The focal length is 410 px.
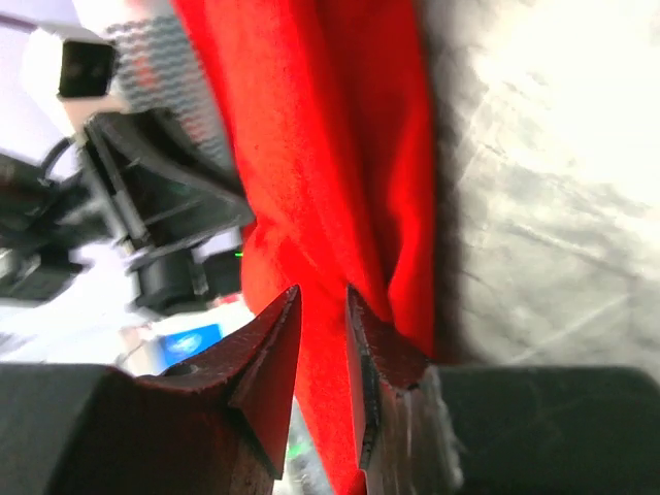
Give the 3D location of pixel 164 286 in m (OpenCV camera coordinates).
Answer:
(-0.209, 0.049, 0.485)

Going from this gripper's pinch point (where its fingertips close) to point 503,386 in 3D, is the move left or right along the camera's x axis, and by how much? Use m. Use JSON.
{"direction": "right", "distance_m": 0.019}

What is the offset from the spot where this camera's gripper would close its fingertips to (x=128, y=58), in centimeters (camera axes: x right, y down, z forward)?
(-20.4, -20.5, 24.9)

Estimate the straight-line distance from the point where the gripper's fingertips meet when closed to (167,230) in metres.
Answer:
0.183

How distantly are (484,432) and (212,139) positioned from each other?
51.2 centimetres

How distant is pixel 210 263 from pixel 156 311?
0.087m

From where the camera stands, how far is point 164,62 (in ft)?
1.378

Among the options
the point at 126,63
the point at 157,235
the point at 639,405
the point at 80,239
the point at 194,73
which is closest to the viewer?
the point at 639,405

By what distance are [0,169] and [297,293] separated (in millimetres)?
272

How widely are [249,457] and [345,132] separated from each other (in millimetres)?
96

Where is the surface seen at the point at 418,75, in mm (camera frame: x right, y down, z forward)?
(23, -48, 114)

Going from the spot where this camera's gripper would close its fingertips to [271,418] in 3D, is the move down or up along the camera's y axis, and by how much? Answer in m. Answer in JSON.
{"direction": "down", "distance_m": 0.023}

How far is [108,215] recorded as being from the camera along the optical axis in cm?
28.4

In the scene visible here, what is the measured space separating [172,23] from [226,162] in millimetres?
163

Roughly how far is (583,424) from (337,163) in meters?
0.110

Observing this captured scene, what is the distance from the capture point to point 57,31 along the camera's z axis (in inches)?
10.27

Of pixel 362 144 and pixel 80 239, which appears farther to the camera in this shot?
pixel 80 239

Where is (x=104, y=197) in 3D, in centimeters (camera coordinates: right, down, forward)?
(-16.2, -3.3, 27.9)

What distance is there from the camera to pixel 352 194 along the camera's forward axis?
0.439ft

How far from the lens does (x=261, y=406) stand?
8.5 cm

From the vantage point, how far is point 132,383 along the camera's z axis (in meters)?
0.040

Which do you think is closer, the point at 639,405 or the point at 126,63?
the point at 639,405

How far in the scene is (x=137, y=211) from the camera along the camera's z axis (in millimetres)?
278

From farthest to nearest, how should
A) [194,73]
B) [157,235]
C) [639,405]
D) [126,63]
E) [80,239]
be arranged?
[194,73] > [126,63] > [80,239] > [157,235] > [639,405]

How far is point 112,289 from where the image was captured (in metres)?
0.492

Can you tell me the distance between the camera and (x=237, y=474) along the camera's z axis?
0.237ft

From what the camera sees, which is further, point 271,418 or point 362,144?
point 362,144
